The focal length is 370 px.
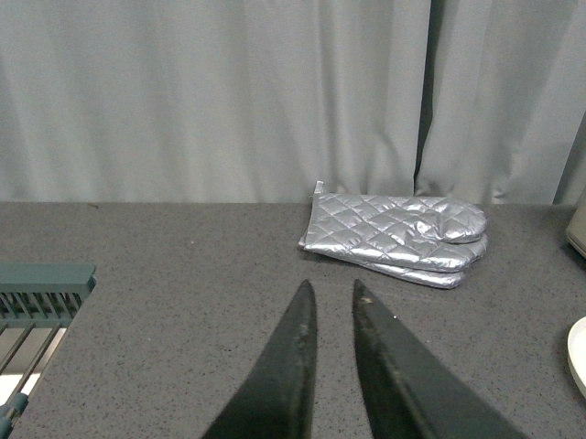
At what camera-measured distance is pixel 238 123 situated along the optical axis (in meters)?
0.57

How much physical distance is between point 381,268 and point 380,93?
0.26 metres

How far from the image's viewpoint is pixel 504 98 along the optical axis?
1.855 ft

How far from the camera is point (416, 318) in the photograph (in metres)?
0.43

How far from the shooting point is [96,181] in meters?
0.62

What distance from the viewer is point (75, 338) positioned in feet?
1.31

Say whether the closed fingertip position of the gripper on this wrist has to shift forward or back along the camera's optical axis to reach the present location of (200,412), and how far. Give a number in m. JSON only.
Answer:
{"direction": "forward", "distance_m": 0.232}

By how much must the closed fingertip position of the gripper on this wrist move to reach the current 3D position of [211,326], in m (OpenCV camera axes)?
(-0.102, 0.098, 0.314)

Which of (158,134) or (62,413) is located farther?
(158,134)

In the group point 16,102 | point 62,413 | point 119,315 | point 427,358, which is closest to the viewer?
point 427,358

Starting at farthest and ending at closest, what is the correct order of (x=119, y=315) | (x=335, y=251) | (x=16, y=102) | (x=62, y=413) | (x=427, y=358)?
1. (x=16, y=102)
2. (x=335, y=251)
3. (x=119, y=315)
4. (x=62, y=413)
5. (x=427, y=358)

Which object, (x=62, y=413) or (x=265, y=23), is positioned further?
(x=265, y=23)

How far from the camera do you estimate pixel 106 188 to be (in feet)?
2.07

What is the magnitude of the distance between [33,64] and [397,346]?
0.64m

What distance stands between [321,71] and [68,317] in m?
0.48

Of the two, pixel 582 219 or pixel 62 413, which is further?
pixel 582 219

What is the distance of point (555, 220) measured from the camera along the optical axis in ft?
2.03

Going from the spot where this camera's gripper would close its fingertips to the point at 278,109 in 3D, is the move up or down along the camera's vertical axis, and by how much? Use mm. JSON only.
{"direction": "up", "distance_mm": 195}

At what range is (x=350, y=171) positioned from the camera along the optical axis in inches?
24.20

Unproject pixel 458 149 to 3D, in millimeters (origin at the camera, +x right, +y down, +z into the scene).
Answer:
(267, -122, 587)

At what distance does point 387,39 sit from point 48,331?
58.4 cm

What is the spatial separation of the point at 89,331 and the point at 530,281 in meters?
0.56

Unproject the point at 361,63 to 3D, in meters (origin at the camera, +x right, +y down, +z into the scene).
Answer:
(0.099, -0.234, 0.526)

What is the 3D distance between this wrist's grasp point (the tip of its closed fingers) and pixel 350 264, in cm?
42.0

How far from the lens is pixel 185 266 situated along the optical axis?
1.644 feet

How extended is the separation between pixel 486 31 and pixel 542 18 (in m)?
0.07

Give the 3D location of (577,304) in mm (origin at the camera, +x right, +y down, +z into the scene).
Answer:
(362, 101, 461)
